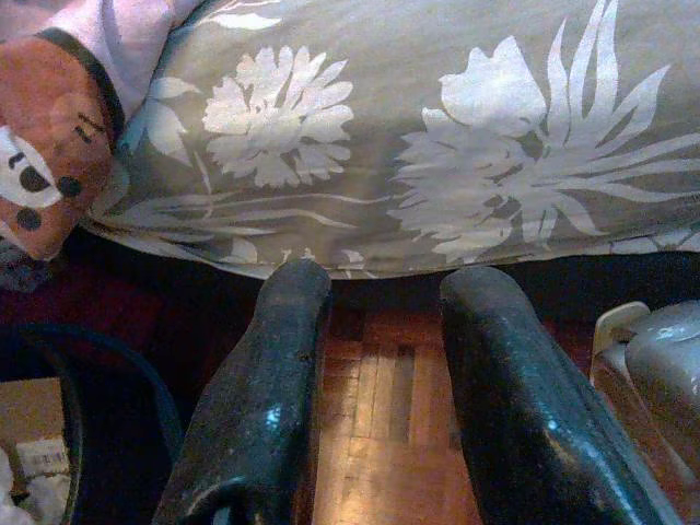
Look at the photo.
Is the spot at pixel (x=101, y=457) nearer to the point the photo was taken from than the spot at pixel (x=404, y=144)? no
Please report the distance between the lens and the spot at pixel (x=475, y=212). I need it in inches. 12 inches
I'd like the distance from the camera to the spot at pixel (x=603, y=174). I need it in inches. 10 inches
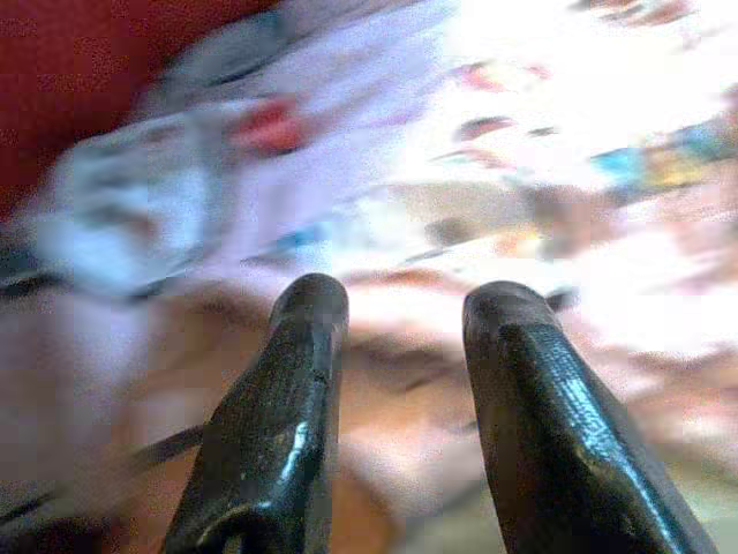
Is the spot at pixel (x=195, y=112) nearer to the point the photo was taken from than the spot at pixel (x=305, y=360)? no
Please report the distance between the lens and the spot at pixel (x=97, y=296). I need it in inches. 12 inches
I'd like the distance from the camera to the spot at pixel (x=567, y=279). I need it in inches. 11 inches
